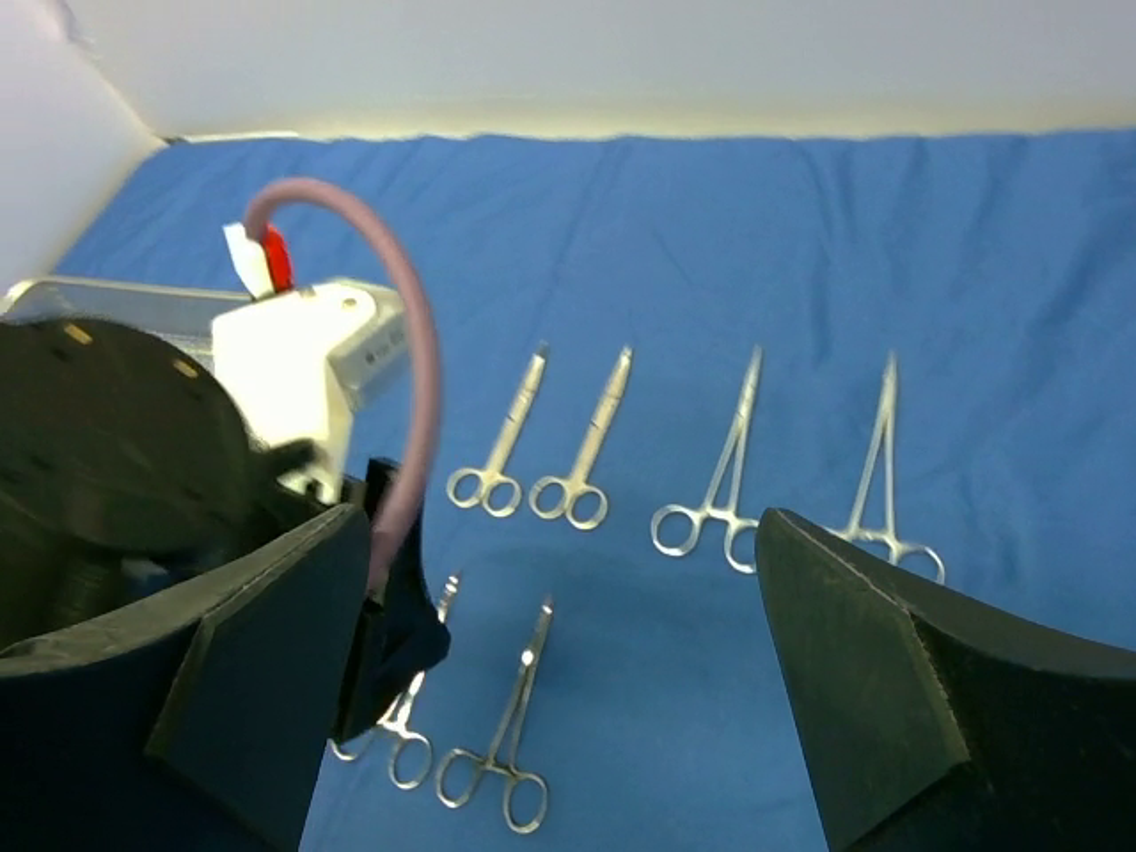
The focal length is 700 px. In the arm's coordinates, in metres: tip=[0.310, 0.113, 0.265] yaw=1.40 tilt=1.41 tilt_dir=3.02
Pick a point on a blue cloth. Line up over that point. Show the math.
Blue cloth: pixel (977, 256)
Where the gripper would land: (696, 706)
Error right in the image ~ 0.211 m
Error up in the image ~ 0.272 m
Image right, in the arm's axes = (cos(yaw), sin(yaw)) = (cos(1.40), sin(1.40)) = (0.170, 0.985)
Image up, in the arm's axes = (-sin(yaw), cos(yaw)) = (-0.985, 0.170)
Move = error right * image right + error up * image up = 0.211 * (0.170, 0.985) + 0.272 * (-0.985, 0.170) = (-0.232, 0.254) m
New position = tip + move = (0.310, 0.113) + (-0.232, 0.254) = (0.078, 0.367) m
Length of the move = sqrt((-0.232)**2 + 0.254**2) = 0.344 m
Lined up before the move (within 0.02 m)? 0.344 >= 0.02, so no
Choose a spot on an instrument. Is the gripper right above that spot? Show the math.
Instrument: pixel (529, 657)
Where the gripper would land: (696, 706)
Error right in the image ~ -0.094 m
Error up in the image ~ 0.031 m
Image right, in the arm's axes = (cos(yaw), sin(yaw)) = (cos(1.40), sin(1.40)) = (0.170, 0.985)
Image up, in the arm's axes = (-sin(yaw), cos(yaw)) = (-0.985, 0.170)
Move = error right * image right + error up * image up = -0.094 * (0.170, 0.985) + 0.031 * (-0.985, 0.170) = (-0.047, -0.087) m
New position = tip + move = (0.310, 0.113) + (-0.047, -0.087) = (0.263, 0.026) m
Length of the move = sqrt((-0.047)**2 + (-0.087)**2) = 0.099 m
Lined up (within 0.02 m)? 0.099 >= 0.02, so no
